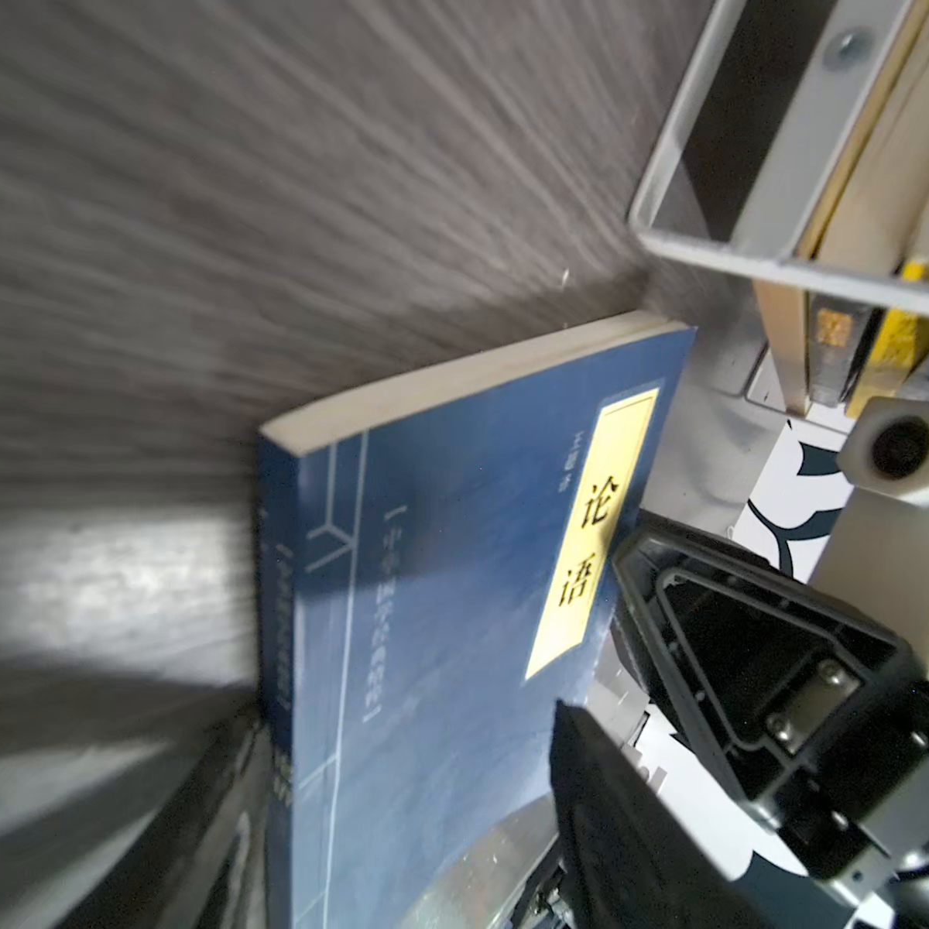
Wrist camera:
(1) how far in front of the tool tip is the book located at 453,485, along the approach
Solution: 0.016 m.
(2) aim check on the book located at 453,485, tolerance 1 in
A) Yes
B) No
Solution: B
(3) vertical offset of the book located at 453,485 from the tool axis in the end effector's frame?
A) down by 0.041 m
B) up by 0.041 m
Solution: B
